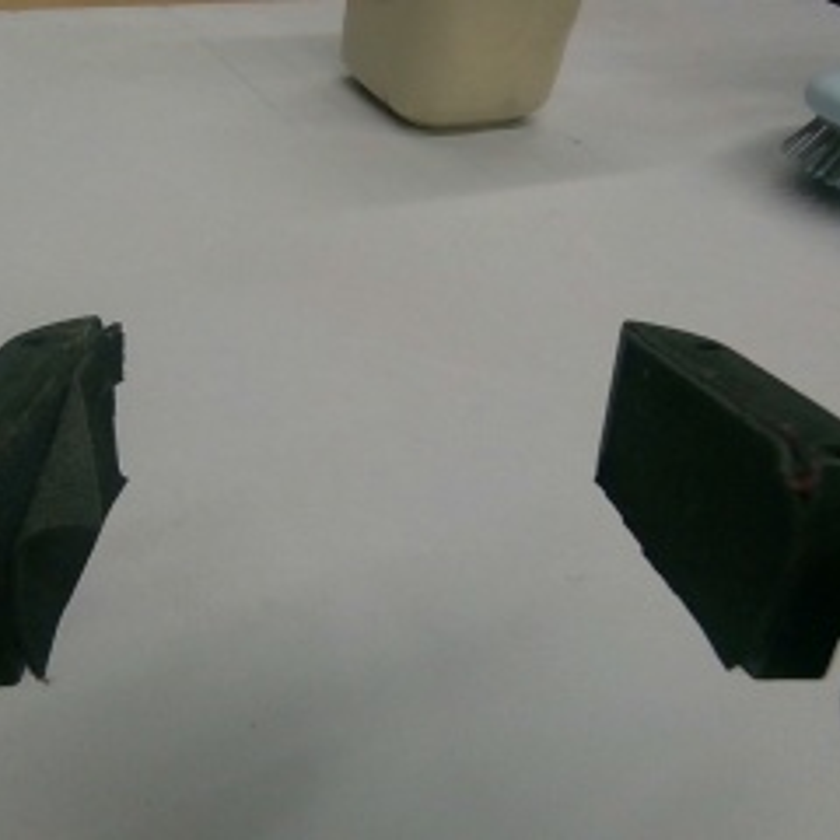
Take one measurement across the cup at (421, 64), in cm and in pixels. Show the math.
True size ≈ 9.4 cm
Endpoints: (344, 64), (558, 64)
Apparent size = 558 − 344 = 214 px
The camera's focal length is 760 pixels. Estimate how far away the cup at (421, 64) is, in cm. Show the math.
Depth = focal length × true size / apparent size = 760 × 9.4 / 214 = 33.4 cm
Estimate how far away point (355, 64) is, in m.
0.343
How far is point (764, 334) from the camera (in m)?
0.249
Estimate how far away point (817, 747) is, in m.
0.146
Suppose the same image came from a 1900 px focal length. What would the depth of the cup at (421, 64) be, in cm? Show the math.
Depth = focal length × true size / apparent size = 1900 × 9.4 / 214 = 83.5 cm
